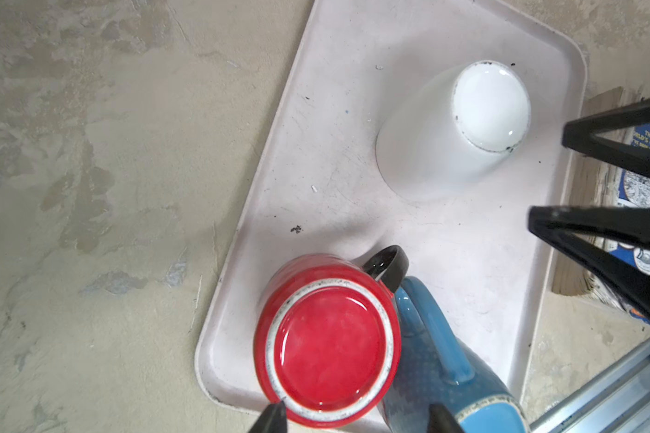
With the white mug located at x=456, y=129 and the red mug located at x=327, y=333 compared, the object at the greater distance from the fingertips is the white mug.
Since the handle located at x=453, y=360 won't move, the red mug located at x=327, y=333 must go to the right in the image to meet it.
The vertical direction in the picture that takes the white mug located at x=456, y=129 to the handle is down.
